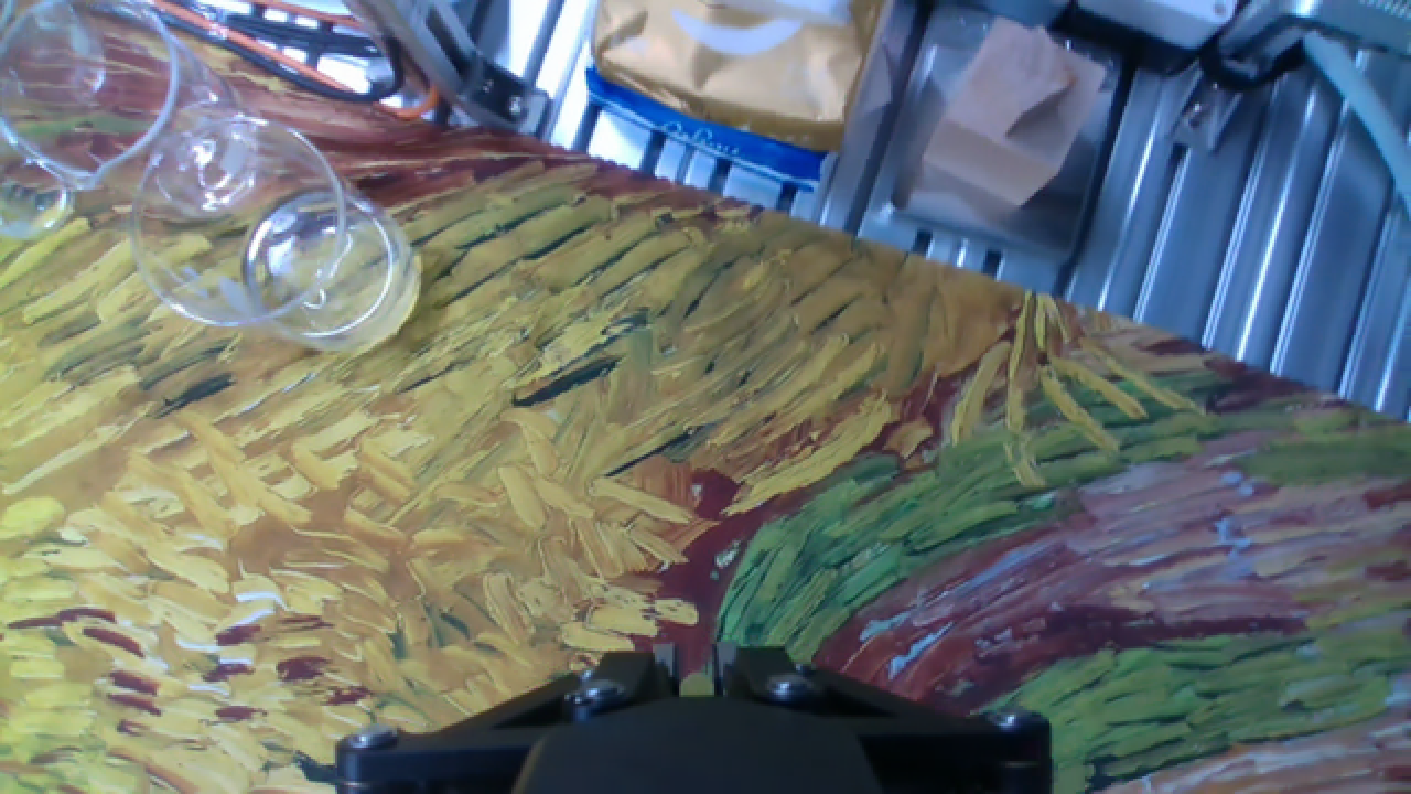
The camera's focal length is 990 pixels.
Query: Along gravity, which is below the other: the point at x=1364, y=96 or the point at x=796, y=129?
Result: Of the point at x=1364, y=96 and the point at x=796, y=129, the point at x=1364, y=96 is lower.
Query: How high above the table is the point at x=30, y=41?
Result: Measured up from the table, the point at x=30, y=41 is at 2.9 centimeters.
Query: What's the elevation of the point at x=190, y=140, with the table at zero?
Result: The point at x=190, y=140 is 4.1 centimeters above the table.
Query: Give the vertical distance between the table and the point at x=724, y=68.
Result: Relative to the table, the height of the point at x=724, y=68 is 7.1 centimeters.
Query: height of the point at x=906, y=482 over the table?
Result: Measured up from the table, the point at x=906, y=482 is at 0.0 centimeters.
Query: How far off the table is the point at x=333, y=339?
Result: The point at x=333, y=339 is 1.7 centimeters above the table.
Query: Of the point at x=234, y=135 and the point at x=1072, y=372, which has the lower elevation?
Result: The one that's lower is the point at x=1072, y=372.
